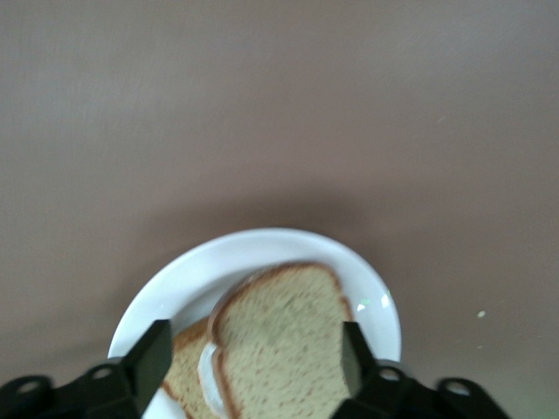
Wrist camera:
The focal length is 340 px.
From the camera, how far is the surface at (231, 308) (millimeters)? Return JSON.
Answer:
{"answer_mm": 225}
What's nearer the camera in this picture, the surface at (486, 37) or the surface at (133, 179)? Return JSON.
Answer:
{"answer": "surface at (133, 179)"}
Where along the depth axis is the surface at (314, 59), counting from the camera (millimeters)? Return JSON.
Answer:
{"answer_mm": 256}
Let me know the depth of the small white plate at (193, 276). Measure in millimeters. Return JSON.
Answer:
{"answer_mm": 236}
So how far away from us is the surface at (330, 18) in this picture (millimeters)? Return JSON.
Answer:
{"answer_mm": 253}
I'm checking: the surface at (164, 402) further than 100 mm from the camera? Return JSON.
Answer:
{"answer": true}
What's the camera depth reading for the surface at (242, 160) (millimeters)? Return JSON.
Answer:
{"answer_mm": 258}
